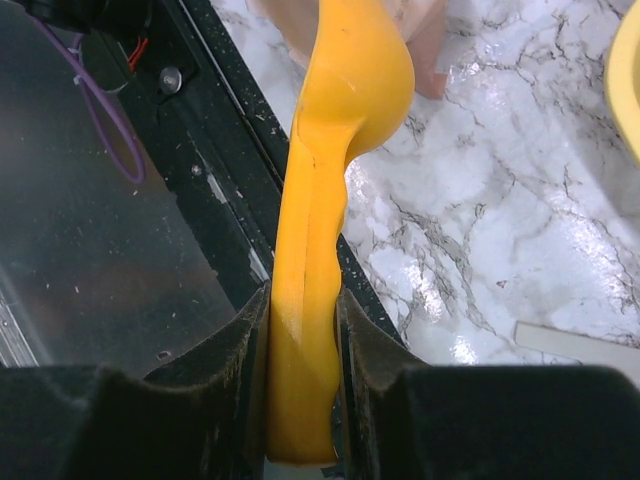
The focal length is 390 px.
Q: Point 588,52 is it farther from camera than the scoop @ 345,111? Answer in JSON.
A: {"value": true}
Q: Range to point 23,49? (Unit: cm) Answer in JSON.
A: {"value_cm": 50.6}
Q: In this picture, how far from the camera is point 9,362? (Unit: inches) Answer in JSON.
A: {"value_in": 24.7}
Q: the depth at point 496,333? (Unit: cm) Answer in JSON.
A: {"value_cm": 35.8}
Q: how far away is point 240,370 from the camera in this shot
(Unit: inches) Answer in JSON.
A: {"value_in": 3.2}
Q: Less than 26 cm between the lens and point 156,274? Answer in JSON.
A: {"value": false}
